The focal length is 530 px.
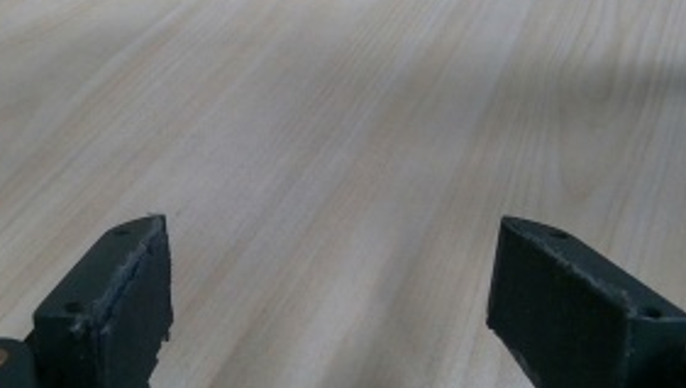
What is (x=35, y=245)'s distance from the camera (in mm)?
136

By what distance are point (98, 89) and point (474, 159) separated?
0.128 m

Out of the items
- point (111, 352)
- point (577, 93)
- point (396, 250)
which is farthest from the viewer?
point (577, 93)

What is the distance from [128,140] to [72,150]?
17mm

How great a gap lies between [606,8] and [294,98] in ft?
0.504

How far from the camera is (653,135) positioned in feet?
0.660

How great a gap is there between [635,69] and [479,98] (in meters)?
0.071

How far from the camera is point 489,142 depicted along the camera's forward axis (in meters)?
0.186

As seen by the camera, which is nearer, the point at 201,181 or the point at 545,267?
the point at 545,267

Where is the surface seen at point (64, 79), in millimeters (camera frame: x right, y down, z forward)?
(-96, -40, 175)

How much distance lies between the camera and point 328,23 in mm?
214

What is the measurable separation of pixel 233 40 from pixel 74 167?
0.079 meters

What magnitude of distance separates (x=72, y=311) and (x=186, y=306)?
70 millimetres

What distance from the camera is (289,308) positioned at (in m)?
0.137

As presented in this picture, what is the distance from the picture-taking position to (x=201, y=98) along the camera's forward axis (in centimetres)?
17.9

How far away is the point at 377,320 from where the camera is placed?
0.139 meters

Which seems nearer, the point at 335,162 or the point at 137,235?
the point at 137,235

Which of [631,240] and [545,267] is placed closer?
[545,267]

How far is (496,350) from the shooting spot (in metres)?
0.140

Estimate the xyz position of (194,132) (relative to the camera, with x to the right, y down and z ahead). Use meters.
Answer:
(-0.048, -0.020, 0.169)

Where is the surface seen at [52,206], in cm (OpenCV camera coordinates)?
(-8.3, 0.3, 14.4)

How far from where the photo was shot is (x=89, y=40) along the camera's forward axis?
188 mm

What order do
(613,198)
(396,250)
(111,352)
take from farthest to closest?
(613,198) > (396,250) > (111,352)
